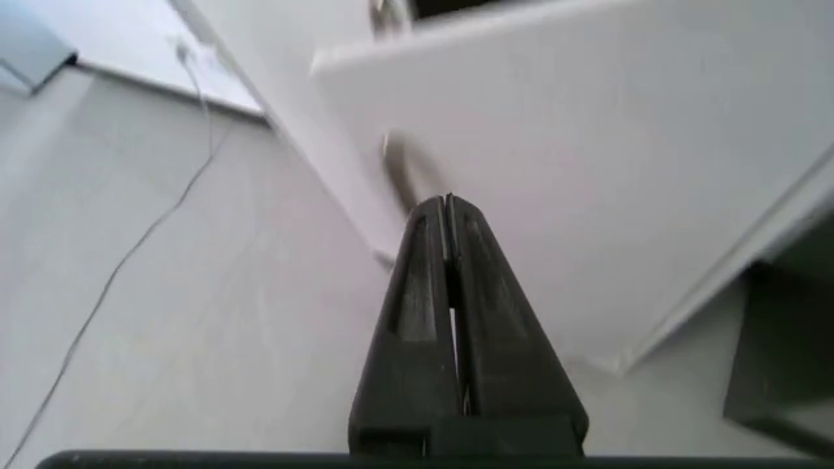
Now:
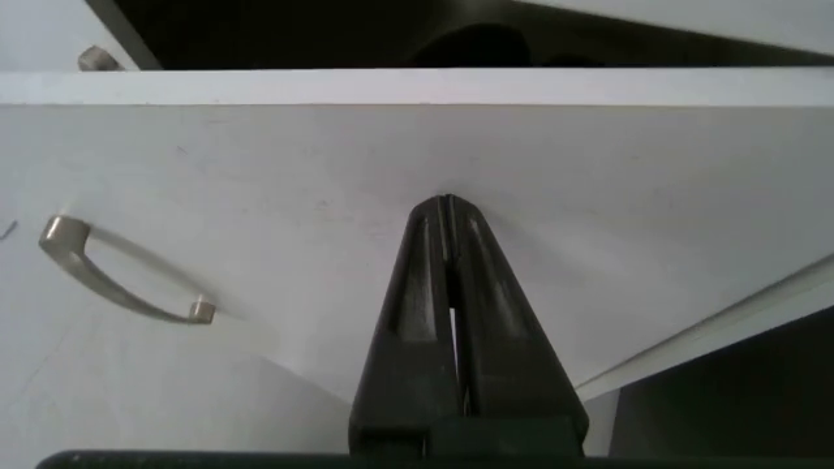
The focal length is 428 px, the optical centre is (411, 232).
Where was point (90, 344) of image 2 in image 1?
[244, 288]
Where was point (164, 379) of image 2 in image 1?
[303, 318]
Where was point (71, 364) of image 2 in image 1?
[230, 303]
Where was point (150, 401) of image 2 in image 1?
[293, 335]
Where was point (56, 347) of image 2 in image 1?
[218, 289]
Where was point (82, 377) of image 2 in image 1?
[239, 313]
